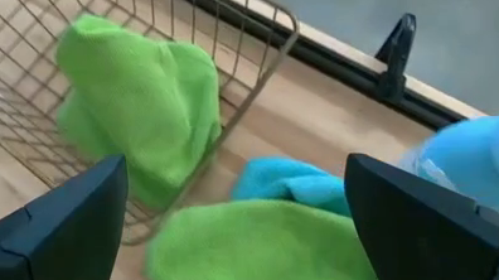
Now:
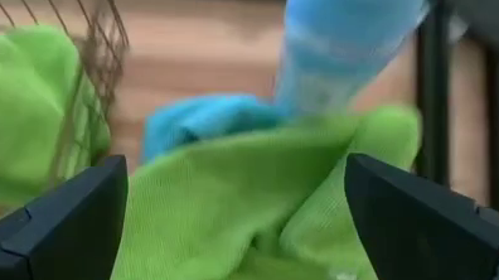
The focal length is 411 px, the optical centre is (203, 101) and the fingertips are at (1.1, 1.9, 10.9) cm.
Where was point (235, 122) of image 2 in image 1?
[329, 200]
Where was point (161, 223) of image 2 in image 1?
[237, 250]
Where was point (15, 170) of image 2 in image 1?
[138, 156]
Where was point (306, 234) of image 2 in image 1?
out of view
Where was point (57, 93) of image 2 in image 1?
[191, 109]
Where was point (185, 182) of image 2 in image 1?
[271, 228]
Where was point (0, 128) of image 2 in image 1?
[144, 119]
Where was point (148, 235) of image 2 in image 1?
[224, 254]
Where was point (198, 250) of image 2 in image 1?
out of view
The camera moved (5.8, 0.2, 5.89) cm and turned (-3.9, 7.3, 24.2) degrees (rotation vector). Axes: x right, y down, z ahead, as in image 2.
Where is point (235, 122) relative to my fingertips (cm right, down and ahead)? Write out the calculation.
Match in image 1: (329, 200)
Lens distortion: small
Without the rotation = (329, 200) rotated by (3.9, -7.3, -24.2) degrees = (296, 122)
Parallax in x = 296 - 235 = 61 px
Pixels from centre = 296 - 203 = 93 px
Depth = (focal length * move right - pixels from centre * move ahead) / parallax = (411 * 5.8 - 93 * 5.89) / 61 = (2383.8 - 547.77) / 61 = 1836.03 / 61 = 30.1 cm
Right of the camera = (x - centre x) * depth / focal length = (235 - 203) * 30.1 / 411 = 2.3 cm
Down from the camera = (y - centre y) * depth / focal length = (122 - 101) * 30.1 / 411 = 1.5 cm
Offset = (right, down, depth) - fingertips = (2.3, 1.5, 30.1) - (1.1, 1.9, 10.9) = (1.2, -0.4, 19.2) cm
Between the fingers? no
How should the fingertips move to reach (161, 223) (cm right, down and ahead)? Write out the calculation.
Match in image 1: (237, 250)
Lens distortion: small
Without the rotation = (237, 250) rotated by (3.9, -7.3, -24.2) degrees = (236, 203)
Parallax in x = 236 - 161 = 75 px
Pixels from centre = 236 - 203 = 33 px
Depth = (focal length * move right - pixels from centre * move ahead) / parallax = (411 * 5.8 - 33 * 5.89) / 75 = (2383.8 - 194.37) / 75 = 2189.43 / 75 = 29.2 cm
Right of the camera = (x - centre x) * depth / focal length = (161 - 203) * 29.2 / 411 = -3.0 cm
Down from the camera = (y - centre y) * depth / focal length = (223 - 101) * 29.2 / 411 = 8.7 cm
Offset = (right, down, depth) - fingertips = (-3.0, 8.7, 29.2) - (1.1, 1.9, 10.9) = (-4.1, 6.8, 18.3) cm
Between the fingers? no
